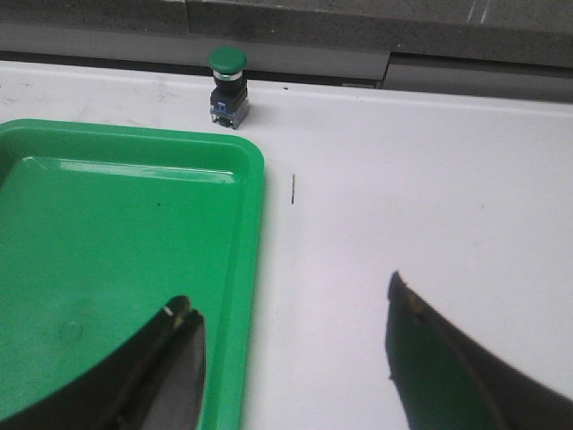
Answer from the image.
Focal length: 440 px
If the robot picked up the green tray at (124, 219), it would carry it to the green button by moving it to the right in the frame.
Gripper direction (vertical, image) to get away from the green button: down.
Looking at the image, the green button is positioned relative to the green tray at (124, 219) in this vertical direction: up.
